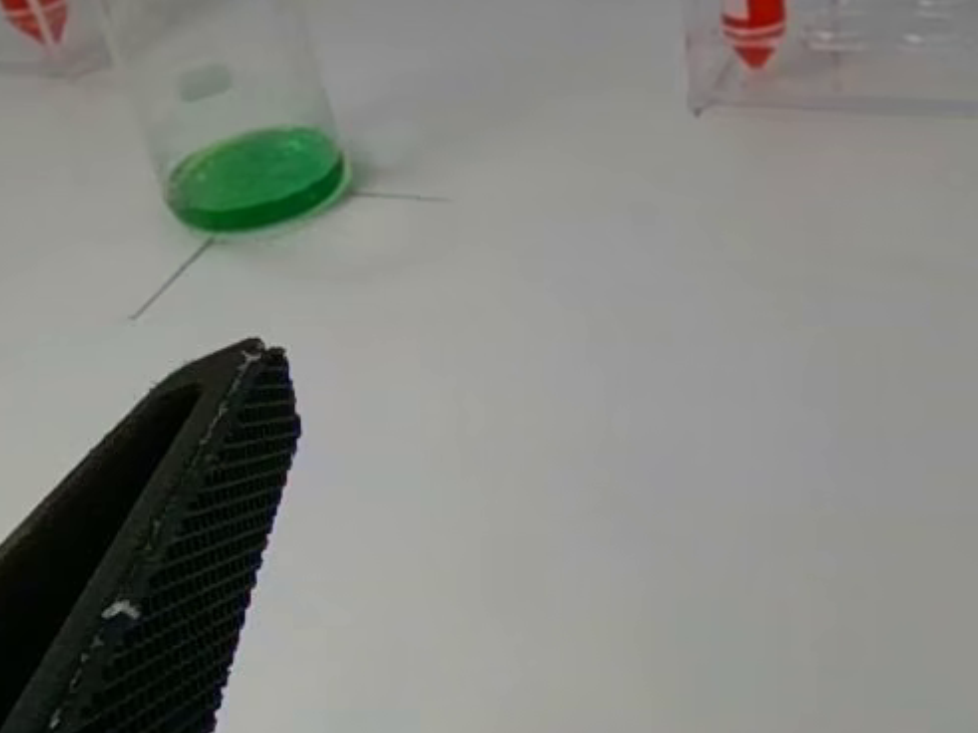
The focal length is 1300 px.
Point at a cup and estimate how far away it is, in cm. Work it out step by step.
Location: (220, 74)
Edge pixels: (126, 93), (309, 44)
Span in the image = sqrt((309 - 126)^2 + (93 - 44)^2) = 189 px
Physical span ≈ 6.9 cm
Distance from the camera = focal length * physical span / span in the image = 1300 * 6.9 / 189 = 47.5 cm
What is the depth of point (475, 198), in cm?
51.3
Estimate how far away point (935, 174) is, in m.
0.50
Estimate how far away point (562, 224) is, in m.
0.49
